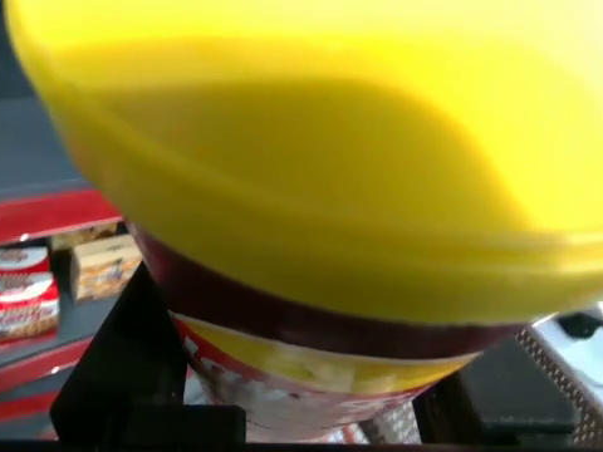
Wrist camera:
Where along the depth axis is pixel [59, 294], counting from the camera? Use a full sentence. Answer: From the lens, pixel [59, 294] is about 65.0 centimeters away.
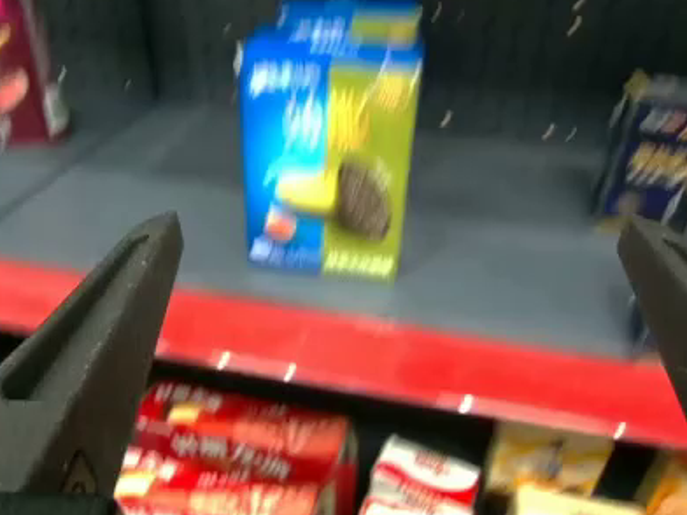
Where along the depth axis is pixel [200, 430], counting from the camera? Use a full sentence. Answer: From the lens, pixel [200, 430] is about 59.8 centimeters away.
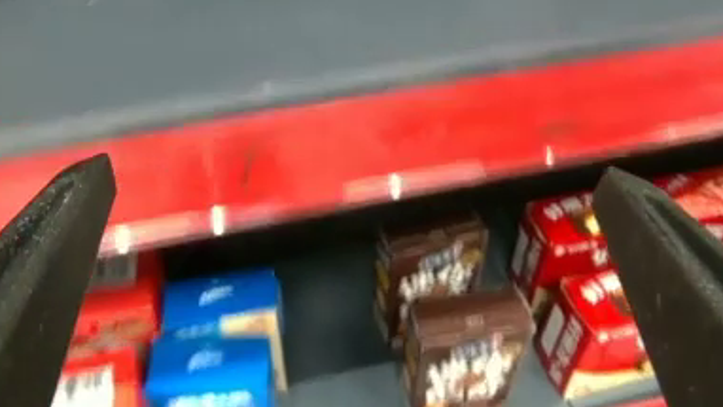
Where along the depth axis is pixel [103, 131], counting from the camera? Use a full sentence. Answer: From the lens, pixel [103, 131] is about 22.8 centimeters away.
